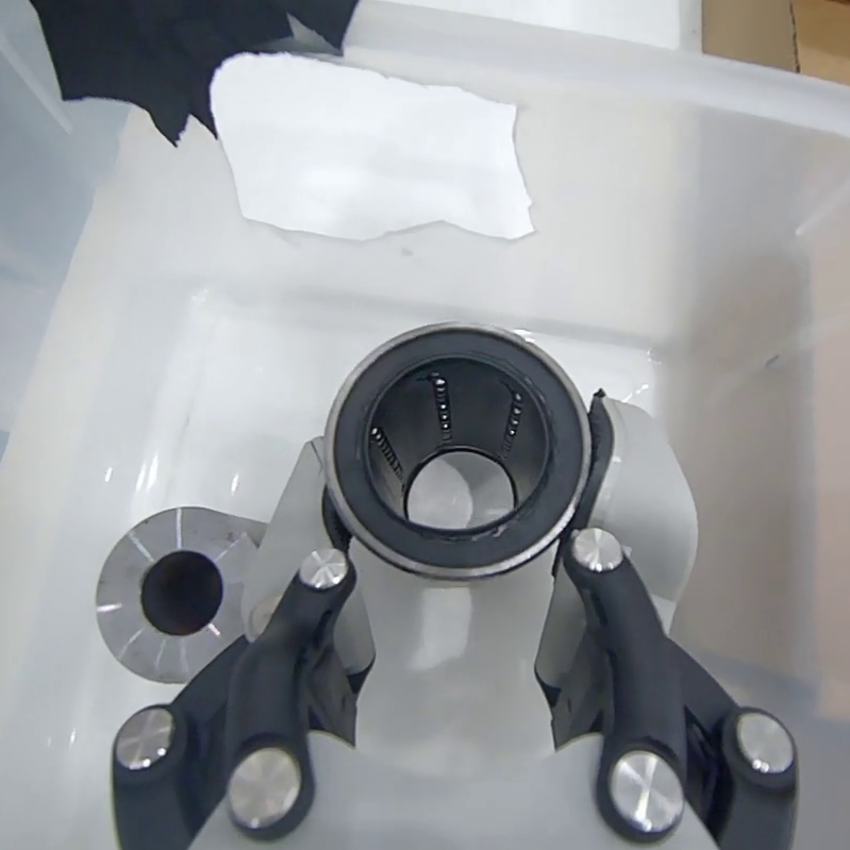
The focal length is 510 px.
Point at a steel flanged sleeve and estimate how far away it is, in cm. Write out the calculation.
Location: (171, 597)
Opposite edges: (155, 680), (190, 506)
Size in the image = √((190 - 155)² + (680 - 506)²) = 177 px
Actual size ≈ 3.8 cm
Distance from the camera = focal length · actual size / size in the image = 510 · 3.8 / 177 = 10.9 cm
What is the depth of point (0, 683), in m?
0.147
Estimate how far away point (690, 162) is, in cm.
10.7
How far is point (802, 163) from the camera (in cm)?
10.2
